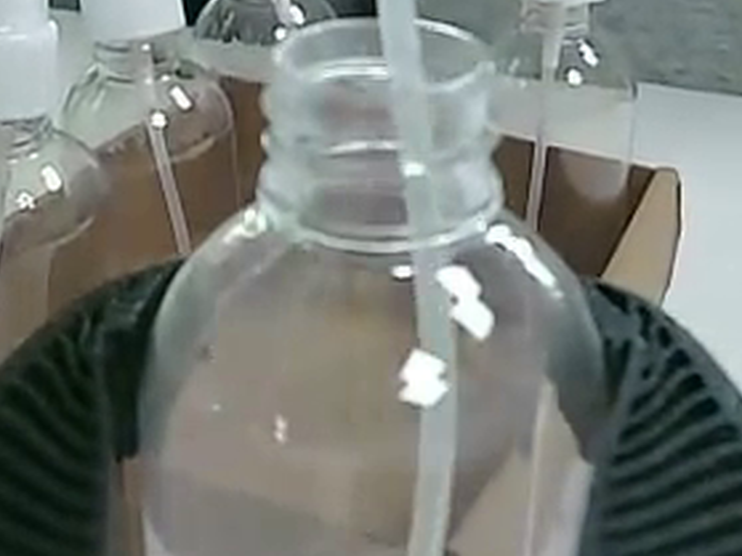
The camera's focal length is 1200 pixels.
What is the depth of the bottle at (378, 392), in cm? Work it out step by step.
Real size ≈ 4.3 cm
Edge pixels: (144, 392), (605, 392)
Size in the image = 605 − 144 = 461 px
Distance = focal length × real size / size in the image = 1200 × 4.3 / 461 = 11.2 cm
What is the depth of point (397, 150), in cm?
10.2
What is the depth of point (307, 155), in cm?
10.4
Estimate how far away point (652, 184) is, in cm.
31.7
